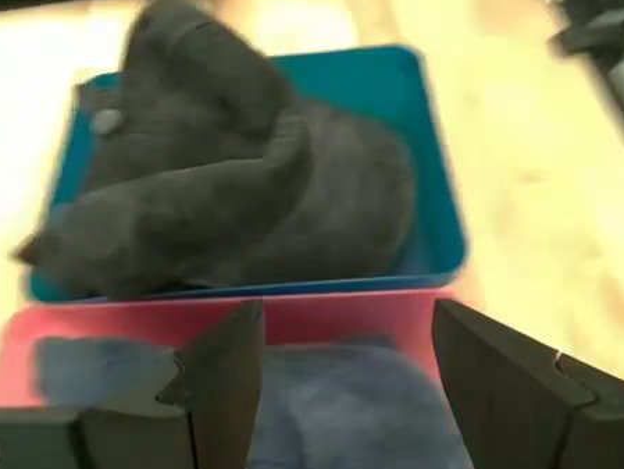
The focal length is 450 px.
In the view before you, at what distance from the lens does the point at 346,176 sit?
294mm

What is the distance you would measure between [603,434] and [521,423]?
0.017 m

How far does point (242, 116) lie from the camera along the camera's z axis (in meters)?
0.276

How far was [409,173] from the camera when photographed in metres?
0.314

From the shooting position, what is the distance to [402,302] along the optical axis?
24.3cm

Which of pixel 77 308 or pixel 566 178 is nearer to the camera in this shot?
pixel 77 308

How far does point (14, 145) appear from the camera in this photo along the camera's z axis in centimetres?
42.2

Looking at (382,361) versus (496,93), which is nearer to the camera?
(382,361)

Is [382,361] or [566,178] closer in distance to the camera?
[382,361]

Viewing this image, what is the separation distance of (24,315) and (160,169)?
0.117 metres

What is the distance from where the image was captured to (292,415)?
8.57 inches

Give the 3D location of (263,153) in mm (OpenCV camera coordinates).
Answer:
(-29, -48, 267)

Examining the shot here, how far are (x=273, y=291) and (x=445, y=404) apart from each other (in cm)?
10.6

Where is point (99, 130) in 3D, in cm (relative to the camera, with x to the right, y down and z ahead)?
(-12.8, -6.3, 27.1)

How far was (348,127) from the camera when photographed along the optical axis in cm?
31.9

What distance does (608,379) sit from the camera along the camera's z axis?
2.59 inches

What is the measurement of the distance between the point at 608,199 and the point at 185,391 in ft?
1.201

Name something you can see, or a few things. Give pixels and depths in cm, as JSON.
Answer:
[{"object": "blue bin", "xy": [439, 185], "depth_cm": 28.4}, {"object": "blue-grey hat", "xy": [335, 412], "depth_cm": 21.5}]
